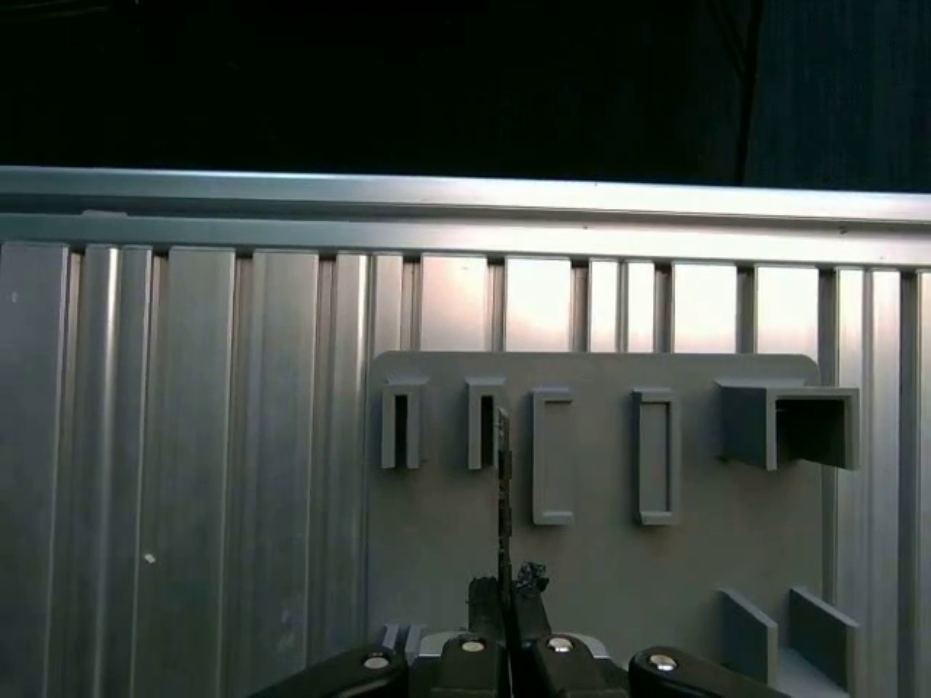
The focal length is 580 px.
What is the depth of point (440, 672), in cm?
10.4
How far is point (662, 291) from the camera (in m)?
0.276
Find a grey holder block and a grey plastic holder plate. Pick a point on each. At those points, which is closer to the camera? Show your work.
Grey holder block: pixel (764, 439), depth ≈ 22.9 cm
Grey plastic holder plate: pixel (642, 522), depth ≈ 25.2 cm
Comparison: 22.9 < 25.2
Answer: grey holder block
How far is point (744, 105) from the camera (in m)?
1.048
